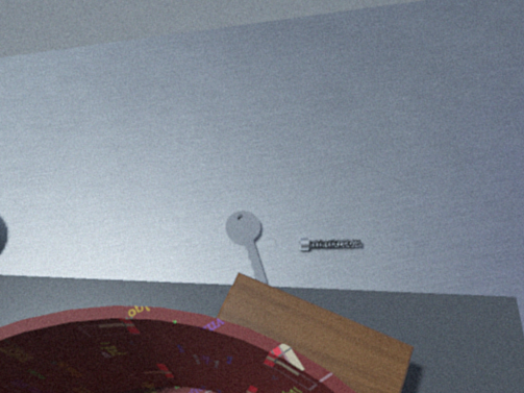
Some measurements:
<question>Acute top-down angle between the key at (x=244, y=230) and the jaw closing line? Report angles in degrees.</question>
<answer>85</answer>
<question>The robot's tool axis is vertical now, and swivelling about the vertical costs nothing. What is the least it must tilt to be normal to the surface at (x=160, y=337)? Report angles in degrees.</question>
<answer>86</answer>
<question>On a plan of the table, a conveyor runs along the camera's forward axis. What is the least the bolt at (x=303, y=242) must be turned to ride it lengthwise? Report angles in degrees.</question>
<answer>84</answer>
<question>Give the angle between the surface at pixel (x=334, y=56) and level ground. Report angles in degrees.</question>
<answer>0</answer>
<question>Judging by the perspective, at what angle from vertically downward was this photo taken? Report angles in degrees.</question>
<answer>30</answer>
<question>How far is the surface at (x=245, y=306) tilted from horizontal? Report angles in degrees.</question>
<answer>0</answer>
